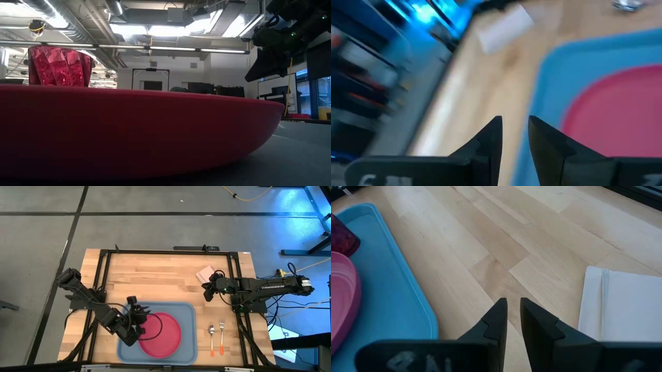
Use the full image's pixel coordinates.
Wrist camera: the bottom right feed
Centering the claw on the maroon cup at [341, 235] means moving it 31.6cm to the left and 2.2cm up.
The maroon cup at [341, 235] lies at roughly 32.5cm from the camera.
